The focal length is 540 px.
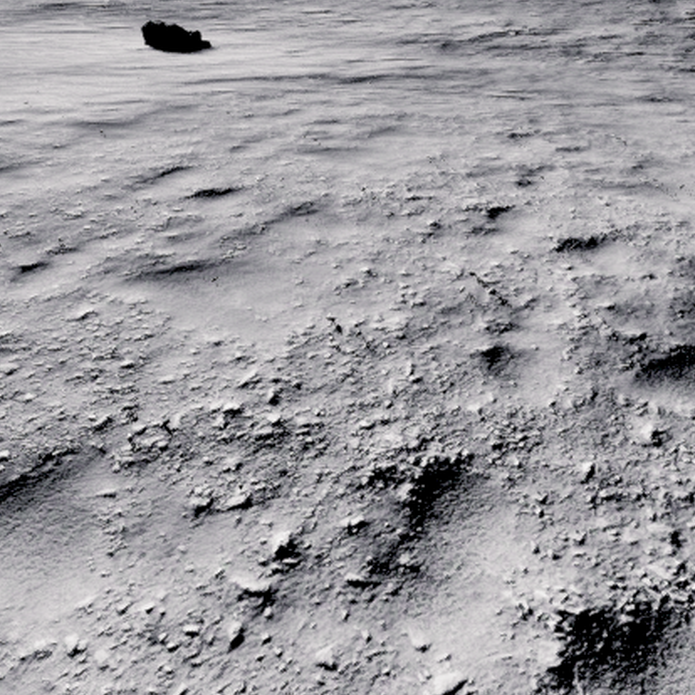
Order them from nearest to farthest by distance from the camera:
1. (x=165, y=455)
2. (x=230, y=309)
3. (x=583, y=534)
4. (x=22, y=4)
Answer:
(x=583, y=534) < (x=165, y=455) < (x=230, y=309) < (x=22, y=4)

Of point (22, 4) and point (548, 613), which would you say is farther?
point (22, 4)

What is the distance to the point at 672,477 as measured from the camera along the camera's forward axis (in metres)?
3.05

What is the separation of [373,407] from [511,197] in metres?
4.32

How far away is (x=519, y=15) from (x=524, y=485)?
97.7ft

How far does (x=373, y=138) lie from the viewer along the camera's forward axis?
885 cm

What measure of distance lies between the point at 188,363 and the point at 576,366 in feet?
8.98

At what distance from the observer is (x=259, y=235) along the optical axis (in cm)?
546

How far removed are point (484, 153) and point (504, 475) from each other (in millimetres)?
6646

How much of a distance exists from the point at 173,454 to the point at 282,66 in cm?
1540

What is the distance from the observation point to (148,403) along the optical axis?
11.1 feet

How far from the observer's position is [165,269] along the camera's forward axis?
4.85 meters

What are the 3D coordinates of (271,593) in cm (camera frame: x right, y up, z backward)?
(-35, -111, -238)

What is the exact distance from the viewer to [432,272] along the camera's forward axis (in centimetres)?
493

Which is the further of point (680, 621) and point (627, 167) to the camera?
point (627, 167)

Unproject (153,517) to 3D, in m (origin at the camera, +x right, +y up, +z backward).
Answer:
(-0.99, -0.87, -2.68)

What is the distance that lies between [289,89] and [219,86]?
1610 millimetres

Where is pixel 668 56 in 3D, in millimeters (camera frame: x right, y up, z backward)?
(11665, 10539, -20268)

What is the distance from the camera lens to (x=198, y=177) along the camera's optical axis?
6.86m

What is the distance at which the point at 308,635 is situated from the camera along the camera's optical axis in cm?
223

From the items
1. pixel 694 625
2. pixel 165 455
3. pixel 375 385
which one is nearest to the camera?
pixel 694 625

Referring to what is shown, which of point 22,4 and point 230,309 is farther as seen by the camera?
point 22,4

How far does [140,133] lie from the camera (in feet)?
28.4
